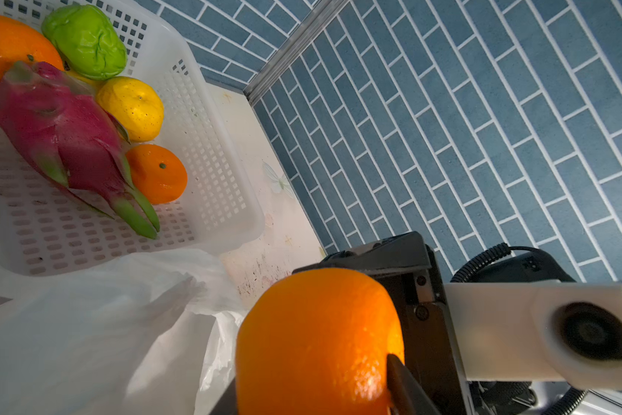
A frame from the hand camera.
Q1. State whether the fingertips appear to the right or left of the bumpy green fruit located at (85, 39) in the image.
A1. right

Q2. Farther from the gripper's fingertips: the yellow citrus or the magenta dragon fruit located at (62, 132)?
A2. the yellow citrus

Q3. To drag the bumpy green fruit located at (85, 39) across to the yellow citrus, does it go up or down in the image?
A3. down

Q4. Quick check: if the gripper pushes 63 centimetres straight ahead, do the fingertips stop short of the bumpy green fruit located at (85, 39)? Answer yes or no.
A4. no

